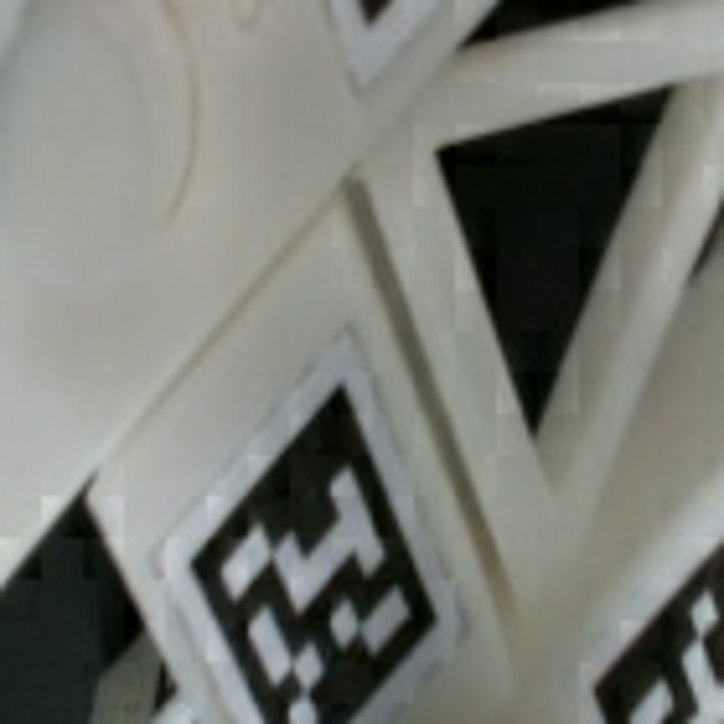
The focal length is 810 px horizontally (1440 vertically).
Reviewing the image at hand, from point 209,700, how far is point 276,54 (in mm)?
40

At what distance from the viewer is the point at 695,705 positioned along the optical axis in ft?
0.308

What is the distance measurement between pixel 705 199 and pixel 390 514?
1.63 inches

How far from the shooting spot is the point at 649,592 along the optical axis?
0.091 m

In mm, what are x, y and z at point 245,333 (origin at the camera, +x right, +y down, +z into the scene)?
(-12, -2, 85)

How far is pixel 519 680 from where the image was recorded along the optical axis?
93 mm

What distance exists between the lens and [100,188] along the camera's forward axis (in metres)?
0.079

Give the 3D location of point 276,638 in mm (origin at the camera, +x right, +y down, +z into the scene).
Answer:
(-9, 17, 90)

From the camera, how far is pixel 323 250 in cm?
8.4

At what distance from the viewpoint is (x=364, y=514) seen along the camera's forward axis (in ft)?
0.291

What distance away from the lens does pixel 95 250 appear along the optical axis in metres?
0.080

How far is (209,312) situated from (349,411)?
0.015 m

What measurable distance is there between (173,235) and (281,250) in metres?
0.010

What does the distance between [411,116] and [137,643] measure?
130 millimetres

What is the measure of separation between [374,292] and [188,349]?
0.063 feet

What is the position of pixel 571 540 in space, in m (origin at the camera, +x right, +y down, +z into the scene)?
(0.025, 0.012, 0.096)

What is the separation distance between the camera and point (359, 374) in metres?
0.086

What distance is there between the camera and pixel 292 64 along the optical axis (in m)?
0.080
